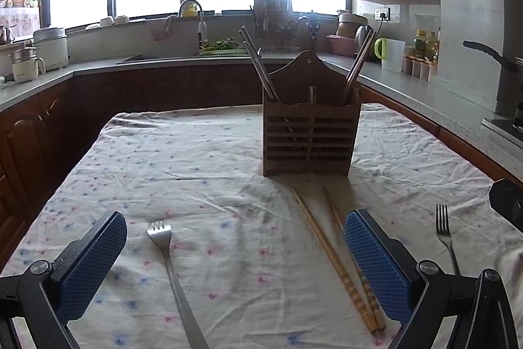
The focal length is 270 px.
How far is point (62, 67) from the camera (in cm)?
154.1
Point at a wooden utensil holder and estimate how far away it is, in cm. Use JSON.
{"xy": [310, 136], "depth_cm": 38.5}
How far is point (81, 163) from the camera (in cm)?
45.0
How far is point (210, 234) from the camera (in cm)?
29.4
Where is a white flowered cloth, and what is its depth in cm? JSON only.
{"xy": [202, 179], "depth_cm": 40.2}
